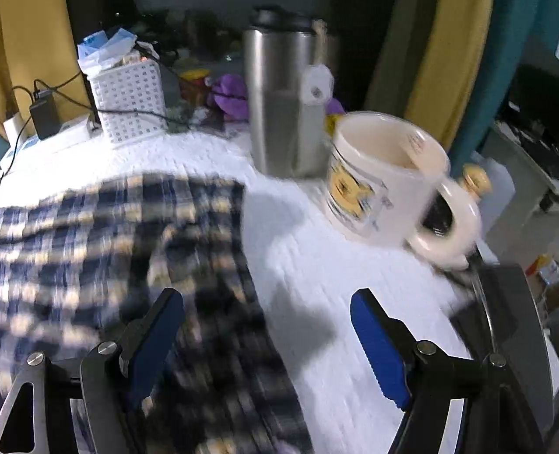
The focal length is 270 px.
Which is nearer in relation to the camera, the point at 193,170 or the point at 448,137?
the point at 193,170

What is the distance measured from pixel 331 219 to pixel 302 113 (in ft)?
0.31

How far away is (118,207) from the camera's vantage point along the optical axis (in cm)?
20.9

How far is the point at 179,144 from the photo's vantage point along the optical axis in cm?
32.0

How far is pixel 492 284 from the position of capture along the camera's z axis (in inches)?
6.61

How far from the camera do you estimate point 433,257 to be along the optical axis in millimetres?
197

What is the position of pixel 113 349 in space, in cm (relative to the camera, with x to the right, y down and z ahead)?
(-4.8, 3.6, 6.2)

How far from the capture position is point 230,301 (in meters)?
0.16

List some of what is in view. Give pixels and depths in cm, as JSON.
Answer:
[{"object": "steel tumbler", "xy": [285, 98], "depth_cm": 20.4}, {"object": "cream mug", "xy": [383, 181], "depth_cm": 17.3}]

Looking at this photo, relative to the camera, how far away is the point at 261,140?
0.25 metres

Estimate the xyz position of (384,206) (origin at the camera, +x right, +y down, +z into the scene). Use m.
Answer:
(0.076, -0.015, 0.186)

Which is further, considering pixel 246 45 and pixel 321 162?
pixel 321 162

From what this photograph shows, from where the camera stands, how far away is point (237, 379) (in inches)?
5.15

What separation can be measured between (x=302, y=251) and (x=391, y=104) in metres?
0.45

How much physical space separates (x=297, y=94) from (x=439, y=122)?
38.4 cm

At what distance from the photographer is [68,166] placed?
0.942ft

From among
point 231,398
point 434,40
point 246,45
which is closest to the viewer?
point 231,398

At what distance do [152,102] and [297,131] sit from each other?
8.48 inches
